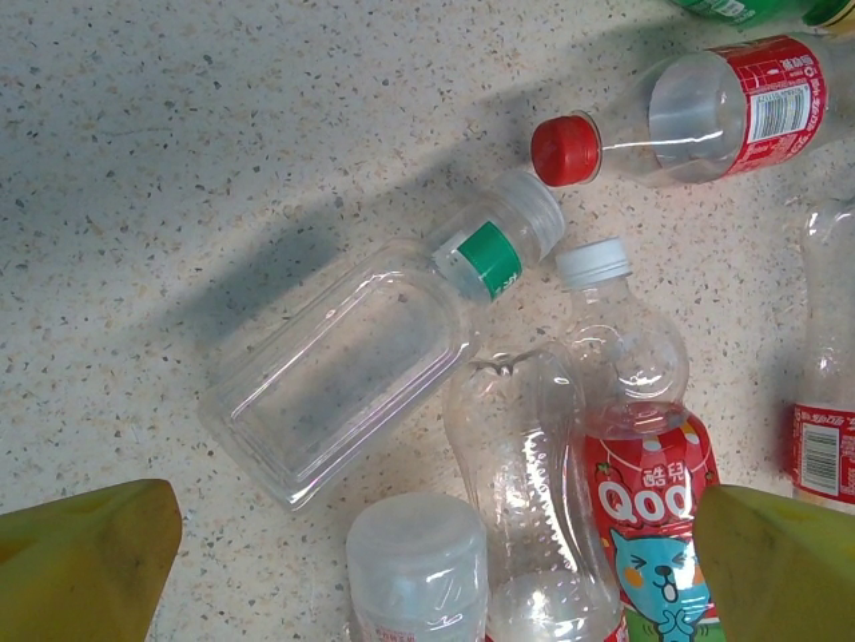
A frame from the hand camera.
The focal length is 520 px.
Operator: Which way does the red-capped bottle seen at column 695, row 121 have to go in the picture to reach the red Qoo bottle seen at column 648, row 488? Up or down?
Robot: Down
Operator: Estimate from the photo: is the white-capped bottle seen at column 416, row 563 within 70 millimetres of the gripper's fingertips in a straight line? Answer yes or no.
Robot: No
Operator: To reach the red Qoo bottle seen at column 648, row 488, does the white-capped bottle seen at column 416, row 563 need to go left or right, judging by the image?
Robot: Right
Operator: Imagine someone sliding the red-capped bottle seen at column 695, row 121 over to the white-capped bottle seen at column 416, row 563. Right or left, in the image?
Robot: Left
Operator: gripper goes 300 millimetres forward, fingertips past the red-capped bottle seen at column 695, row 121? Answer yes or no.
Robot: Yes
